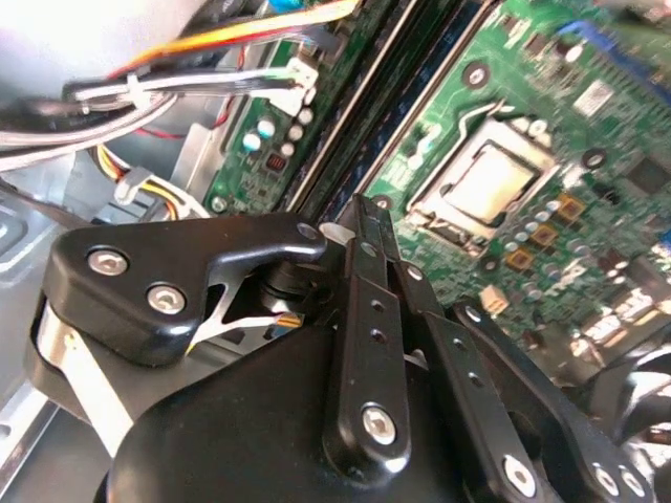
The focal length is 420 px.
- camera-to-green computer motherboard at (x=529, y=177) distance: 8.0in
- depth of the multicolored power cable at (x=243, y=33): 5.1in
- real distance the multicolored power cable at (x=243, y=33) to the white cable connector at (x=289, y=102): 1.6in
